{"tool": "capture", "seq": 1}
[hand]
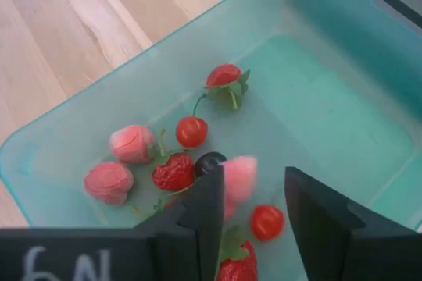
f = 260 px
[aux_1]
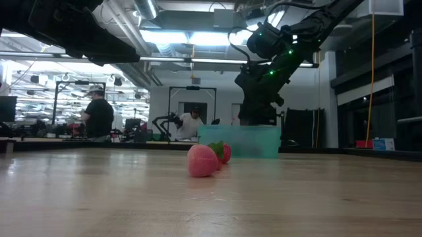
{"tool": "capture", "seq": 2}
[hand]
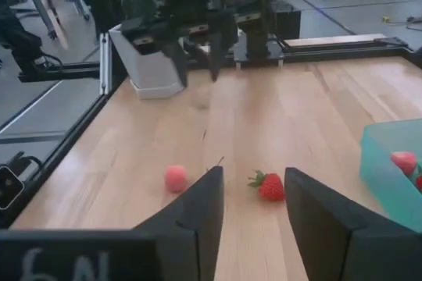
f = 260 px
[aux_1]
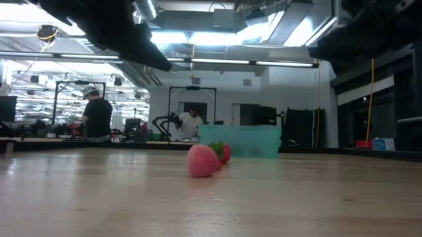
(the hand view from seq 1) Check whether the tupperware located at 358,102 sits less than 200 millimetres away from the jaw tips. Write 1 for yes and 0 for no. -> 1
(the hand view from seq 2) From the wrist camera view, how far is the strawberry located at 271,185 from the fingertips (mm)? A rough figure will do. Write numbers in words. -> one hundred ninety-nine millimetres
